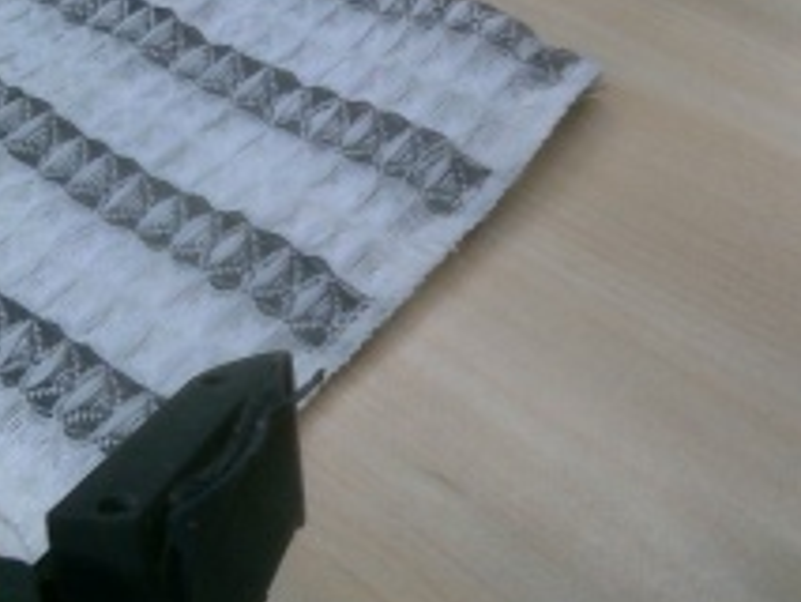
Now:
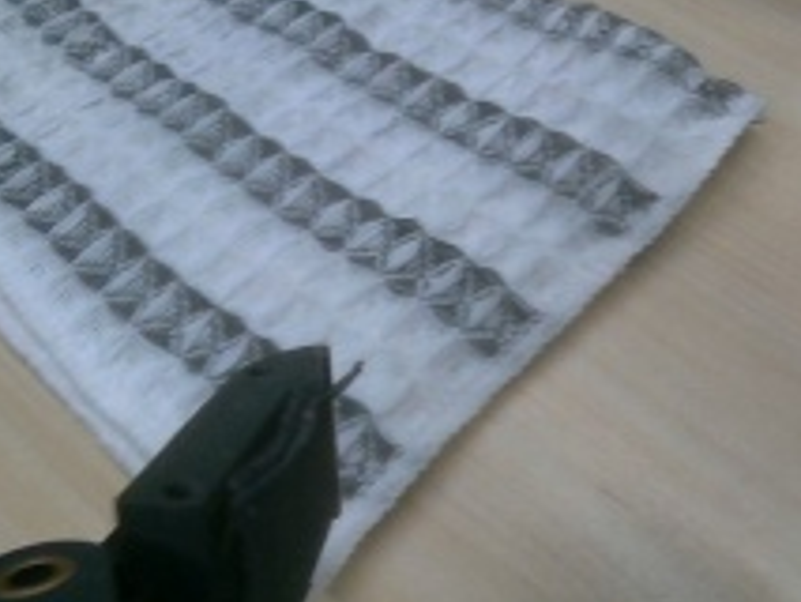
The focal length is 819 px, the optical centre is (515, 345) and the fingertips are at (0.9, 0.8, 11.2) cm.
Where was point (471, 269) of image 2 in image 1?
[298, 257]
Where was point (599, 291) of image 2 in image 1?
[431, 271]
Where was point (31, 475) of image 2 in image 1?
out of view
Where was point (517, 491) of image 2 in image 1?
[349, 483]
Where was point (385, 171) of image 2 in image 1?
[214, 165]
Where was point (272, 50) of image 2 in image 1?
[103, 50]
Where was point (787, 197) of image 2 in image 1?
[630, 164]
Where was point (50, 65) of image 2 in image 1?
out of view
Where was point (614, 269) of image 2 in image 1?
[446, 247]
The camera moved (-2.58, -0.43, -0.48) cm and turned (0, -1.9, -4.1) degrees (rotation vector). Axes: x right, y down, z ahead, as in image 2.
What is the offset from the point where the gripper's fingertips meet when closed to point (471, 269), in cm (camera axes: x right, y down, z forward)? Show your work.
In image 1: (298, 257)
Lens distortion: small
Corrected for the turn = (298, 257) rotated by (0, 1.9, 4.1) degrees = (334, 244)
Shift in x = 334 - 471 = -137 px
Pixels from centre = 334 - 515 = -181 px
Depth = (focal length * move right - pixels from centre * move ahead) / shift = (819 * (-2.58) - (-181) * (-0.48)) / (-137) = (-2113.02 - 86.88) / (-137) = -2199.9 / (-137) = 16.1 cm
Right of the camera = (x - centre x) * depth / focal length = (471 - 515) * 16.1 / 819 = -0.9 cm
Down from the camera = (y - centre y) * depth / focal length = (269 - 345) * 16.1 / 819 = -1.5 cm
From the fingertips = (right, down, depth) - fingertips = (-0.9, -1.5, 16.1) - (0.9, 0.8, 11.2) = (-1.8, -2.3, 4.9) cm
If I closed now, would that point be between the fingertips? no
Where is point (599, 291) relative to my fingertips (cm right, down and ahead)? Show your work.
In image 1: (431, 271)
Lens distortion: small
Corrected for the turn = (431, 271) rotated by (0, 1.9, 4.1) degrees = (464, 266)
Shift in x = 464 - 599 = -135 px
Pixels from centre = 464 - 515 = -51 px
Depth = (focal length * move right - pixels from centre * move ahead) / shift = (819 * (-2.58) - (-51) * (-0.48)) / (-135) = (-2113.02 - 24.48) / (-135) = -2137.5 / (-135) = 15.8 cm
Right of the camera = (x - centre x) * depth / focal length = (599 - 515) * 15.8 / 819 = 1.6 cm
Down from the camera = (y - centre y) * depth / focal length = (291 - 345) * 15.8 / 819 = -1.0 cm
From the fingertips = (right, down, depth) - fingertips = (1.6, -1.0, 15.8) - (0.9, 0.8, 11.2) = (0.7, -1.8, 4.6) cm
If I closed now, would that point be between the fingertips? no
